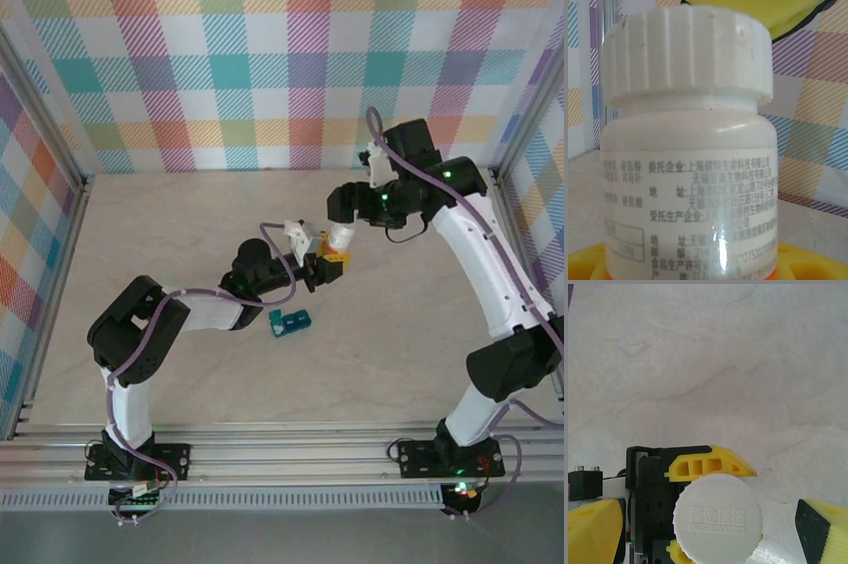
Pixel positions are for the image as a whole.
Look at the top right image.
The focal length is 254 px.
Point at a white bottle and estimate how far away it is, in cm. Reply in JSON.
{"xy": [685, 162], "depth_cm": 4.9}
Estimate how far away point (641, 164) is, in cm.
5.1
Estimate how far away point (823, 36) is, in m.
0.482
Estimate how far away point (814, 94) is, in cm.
52.1
